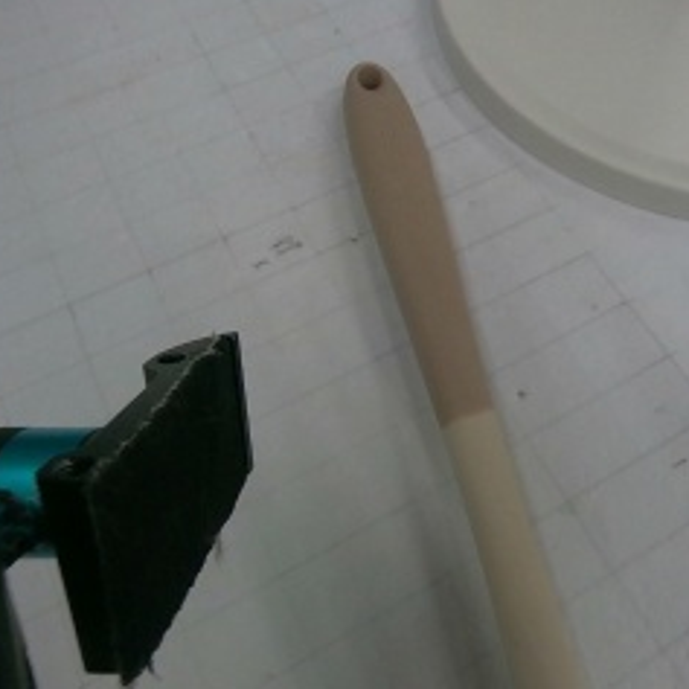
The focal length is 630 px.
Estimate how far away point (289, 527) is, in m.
0.156
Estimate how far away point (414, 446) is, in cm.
16.5
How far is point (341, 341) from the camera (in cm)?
17.8
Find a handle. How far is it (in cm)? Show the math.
Pixel: (443, 327)
Edge pixels: (428, 388), (487, 371)
Span in the image = sqrt((487 - 428)**2 + (388 - 371)**2) = 61 px
True span ~ 1.6 cm
Depth = focal length * true span / span in the image = 630 * 1.6 / 61 = 16.5 cm
